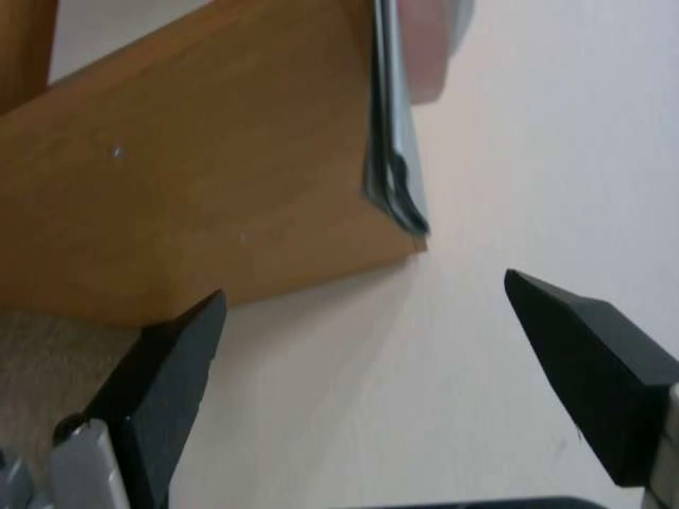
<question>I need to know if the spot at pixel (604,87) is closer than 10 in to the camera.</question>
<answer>nope</answer>
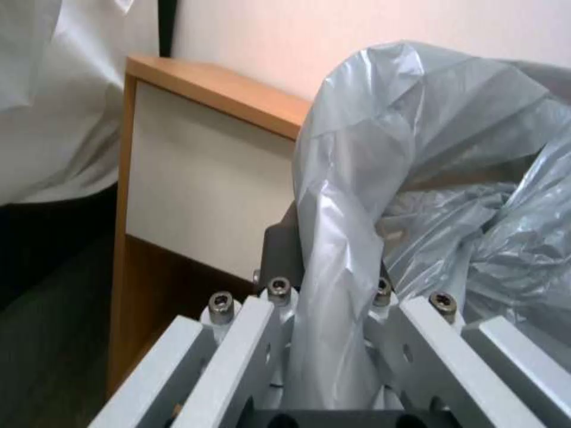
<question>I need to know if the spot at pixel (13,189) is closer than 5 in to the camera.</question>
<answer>nope</answer>
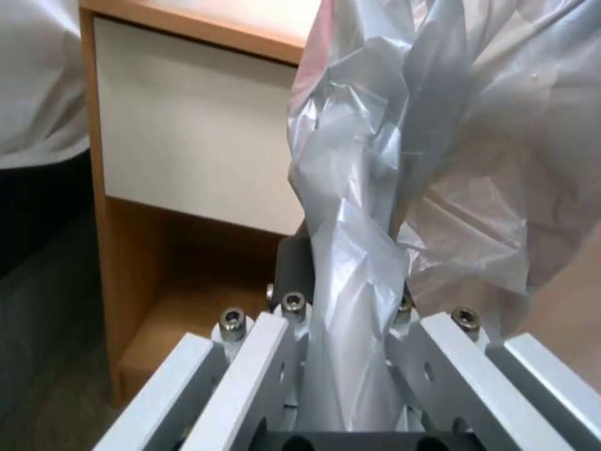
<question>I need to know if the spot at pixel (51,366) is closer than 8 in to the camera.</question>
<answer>nope</answer>
